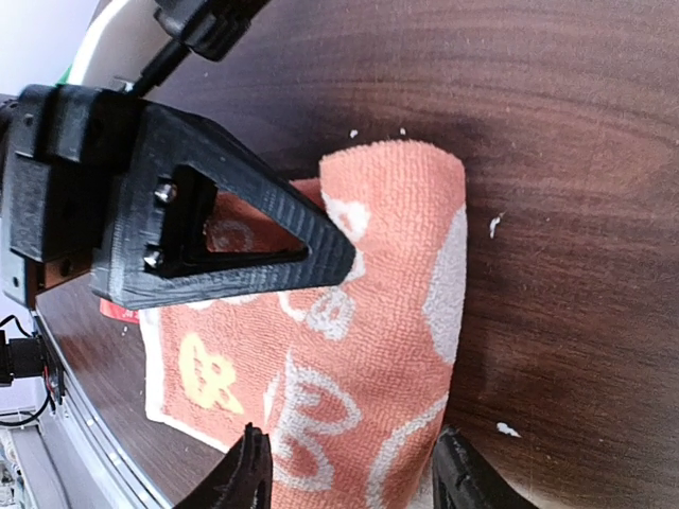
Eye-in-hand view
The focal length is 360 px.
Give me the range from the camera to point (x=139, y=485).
244 millimetres

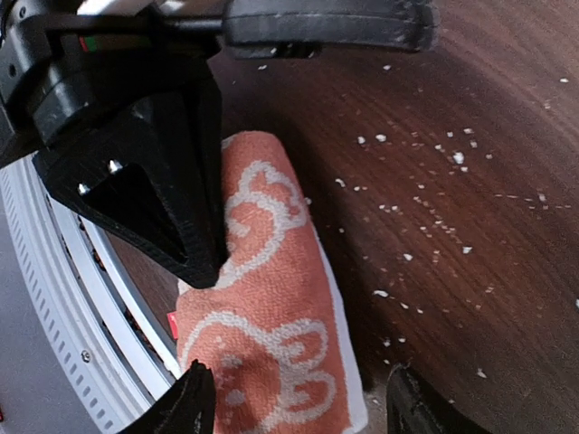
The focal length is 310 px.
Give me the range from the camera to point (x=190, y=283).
121 millimetres

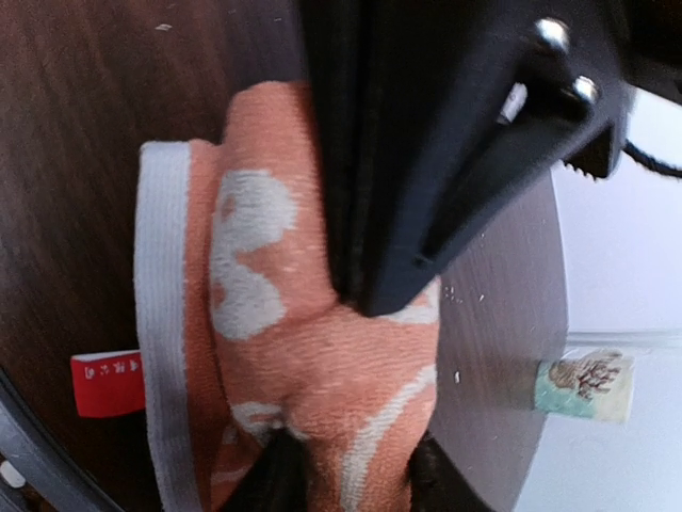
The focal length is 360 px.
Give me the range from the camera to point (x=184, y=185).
88 millimetres

